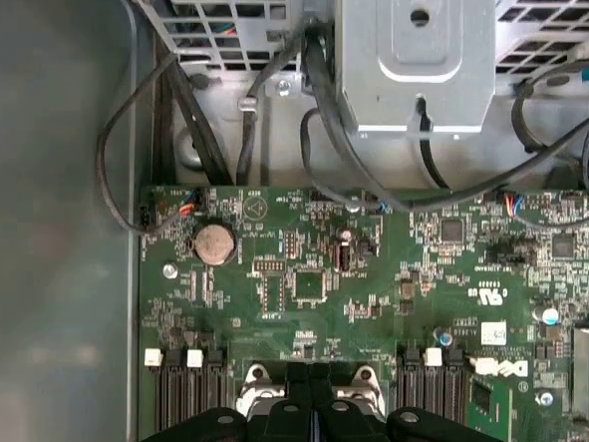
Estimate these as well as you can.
Query: what depth is the green motherboard at pixel 367,282 at
1: 0.21 meters
2: 0.15 meters
Result: 1
Query: Estimate the distance between the camera and the surface at 229,270.
1: 0.12 meters
2: 0.20 meters
3: 0.07 meters
Result: 2
Query: Now determine: the coin battery at pixel 215,244 or the surface at 384,425, which is farther from the camera?
1: the coin battery at pixel 215,244
2: the surface at 384,425
Result: 1
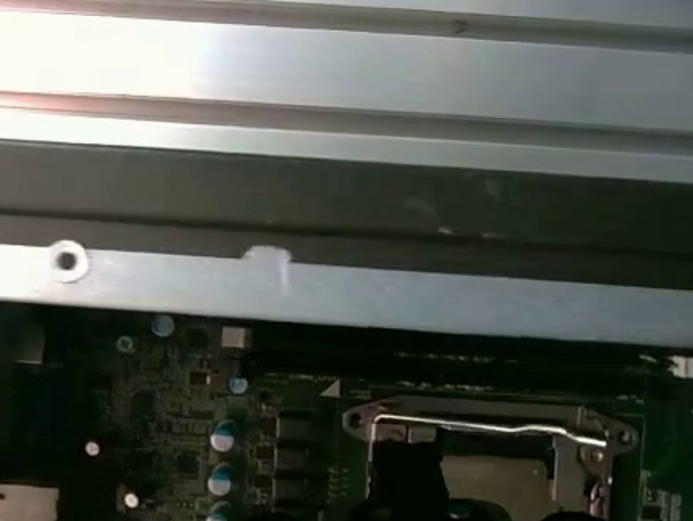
Query: what depth is the bright bar at pixel 483,426 at
1: 0.11 meters
2: 0.45 meters
3: 0.22 meters
4: 0.91 meters
Result: 3
Query: Estimate the distance between the camera and the surface at 281,16.
1: 0.49 meters
2: 2.06 meters
3: 0.24 meters
4: 1.01 meters
Result: 3
Query: Now determine: the surface at 373,451 or the case wall at pixel 368,276, which is farther from the camera?
1: the surface at 373,451
2: the case wall at pixel 368,276
Result: 1
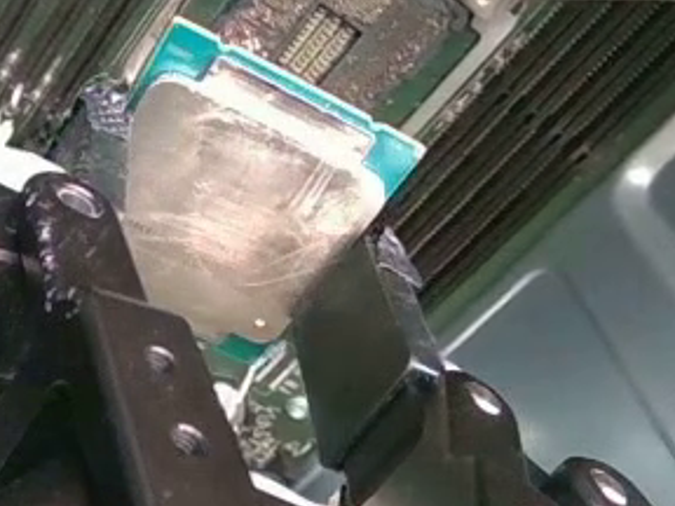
Query: what depth is the surface at 408,479 at
1: 0.43 meters
2: 0.22 meters
3: 0.11 meters
Result: 3
Query: Estimate the distance between the camera and the surface at 498,486.
1: 0.10 meters
2: 0.41 meters
3: 0.05 meters
4: 0.20 meters
Result: 1
Query: Now determine: the surface at 80,504 or the surface at 397,36, which is farther from the camera?
1: the surface at 397,36
2: the surface at 80,504
Result: 1
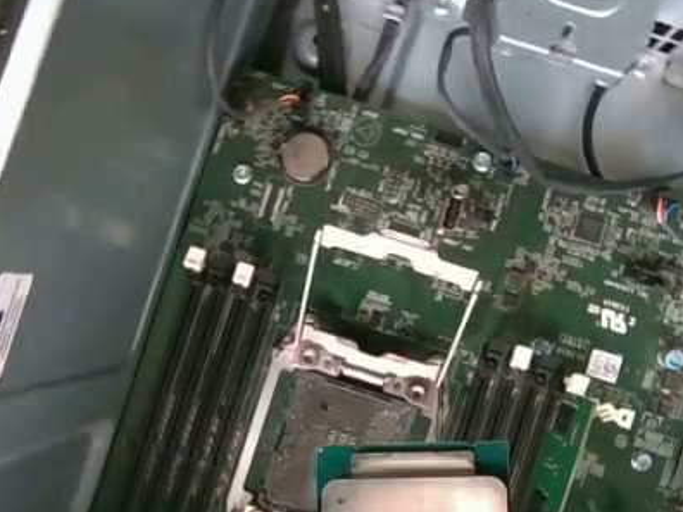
Query: what depth is the round battery at pixel 306,159 at
1: 0.29 meters
2: 0.56 meters
Result: 1
Query: Estimate the distance between the camera and the socket at pixel 326,431.
1: 0.96 meters
2: 0.28 meters
3: 0.42 meters
4: 0.64 meters
Result: 2
